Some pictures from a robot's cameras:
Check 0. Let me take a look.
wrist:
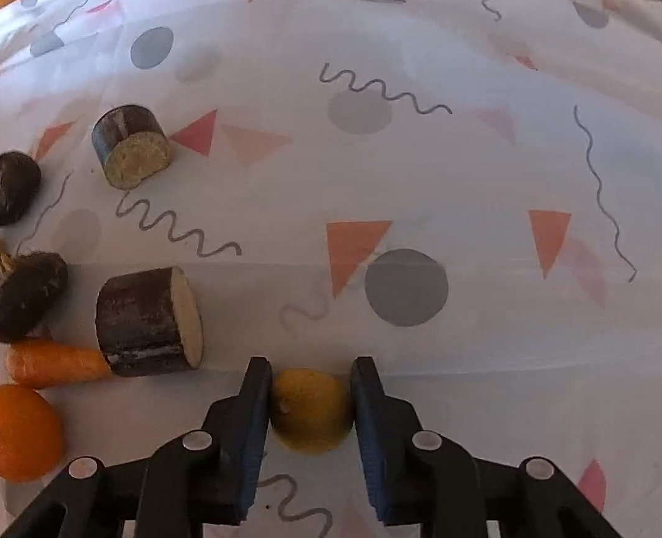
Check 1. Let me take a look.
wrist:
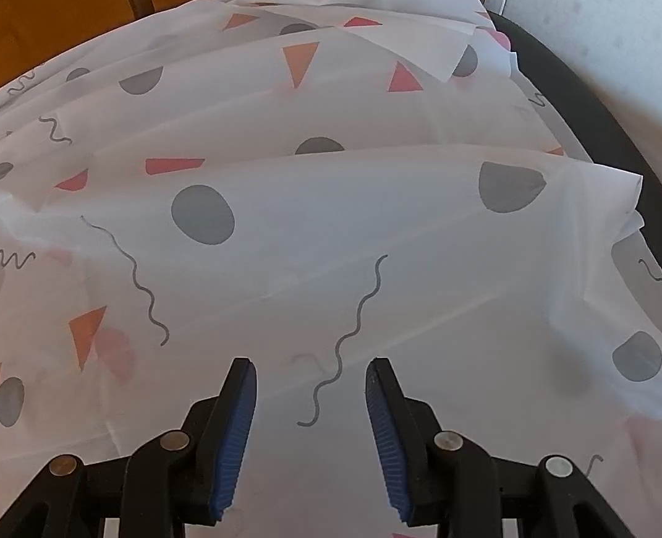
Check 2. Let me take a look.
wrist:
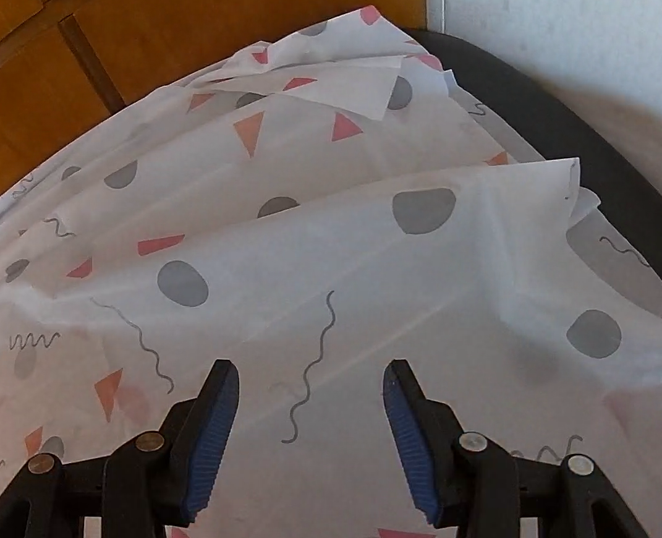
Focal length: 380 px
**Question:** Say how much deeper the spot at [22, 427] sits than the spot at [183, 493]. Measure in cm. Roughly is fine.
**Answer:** Just about 13 cm.

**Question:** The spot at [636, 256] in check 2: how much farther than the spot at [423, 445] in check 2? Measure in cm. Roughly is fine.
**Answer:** 12 cm behind.

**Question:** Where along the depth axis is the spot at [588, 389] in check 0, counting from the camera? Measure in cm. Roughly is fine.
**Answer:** I'd estimate 12 cm.

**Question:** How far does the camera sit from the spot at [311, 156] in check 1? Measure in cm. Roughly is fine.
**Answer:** About 16 cm from the camera.

